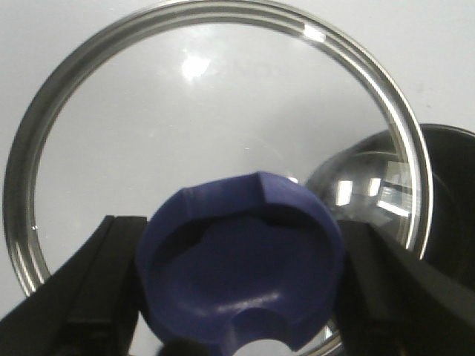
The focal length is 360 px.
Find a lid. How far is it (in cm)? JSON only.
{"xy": [190, 93], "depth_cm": 32.6}
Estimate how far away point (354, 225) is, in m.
0.104
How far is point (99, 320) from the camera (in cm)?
7.1
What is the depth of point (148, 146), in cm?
32.3
